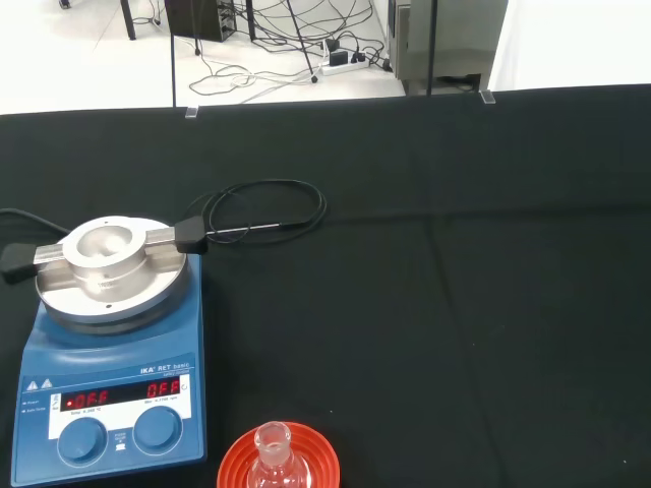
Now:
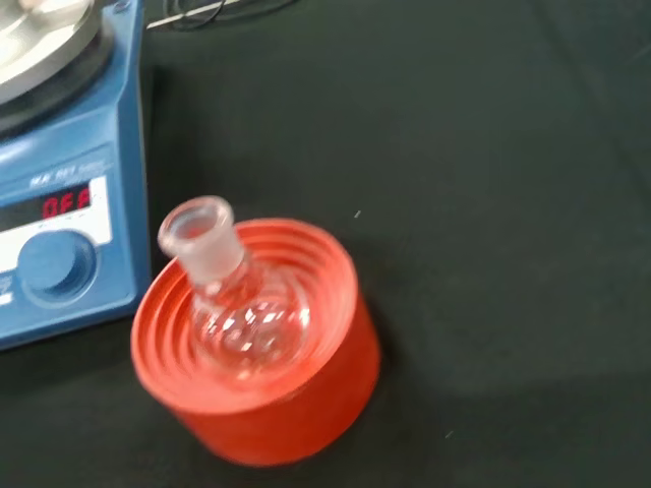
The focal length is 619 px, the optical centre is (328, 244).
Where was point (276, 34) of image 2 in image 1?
[281, 264]
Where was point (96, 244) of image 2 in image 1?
[181, 418]
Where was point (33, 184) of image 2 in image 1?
[142, 372]
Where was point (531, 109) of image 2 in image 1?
[434, 359]
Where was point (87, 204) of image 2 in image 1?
[177, 391]
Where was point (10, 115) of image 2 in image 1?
[129, 322]
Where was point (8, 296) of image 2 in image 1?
[123, 445]
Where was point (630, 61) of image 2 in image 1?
[490, 337]
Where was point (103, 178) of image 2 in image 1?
[188, 375]
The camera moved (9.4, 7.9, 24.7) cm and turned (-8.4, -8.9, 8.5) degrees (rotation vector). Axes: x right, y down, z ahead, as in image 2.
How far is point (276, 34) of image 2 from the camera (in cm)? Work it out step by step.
Same point in image 1: (281, 264)
Lens distortion: small
Corrected for the turn = (281, 264) rotated by (8.4, 8.9, -8.5) degrees = (374, 173)
Shift in y = 173 − 34 = 139 px
Pixels from centre = 173 − 244 = -71 px
Depth = (focal length × move down − pixels from centre × move ahead) ÷ shift = (619 × 7.9 − (-71) × 24.7) ÷ 139 = (4890.1 − (-1753.7)) ÷ 139 = 6643.8 ÷ 139 = 47.8 cm
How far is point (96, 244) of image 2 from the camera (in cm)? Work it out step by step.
Same point in image 1: (181, 418)
Lens distortion: small
Corrected for the turn = (181, 418) rotated by (8.4, 8.9, -8.5) degrees = (302, 333)
Shift in x = 302 − 96 = 206 px
Pixels from centre = 302 − 328 = -26 px
Depth = (focal length × move right − pixels from centre × move ahead) ÷ shift = (619 × 9.4 − (-26) × 24.7) ÷ 206 = (5818.6 − (-642.2)) ÷ 206 = 6460.8 ÷ 206 = 31.4 cm
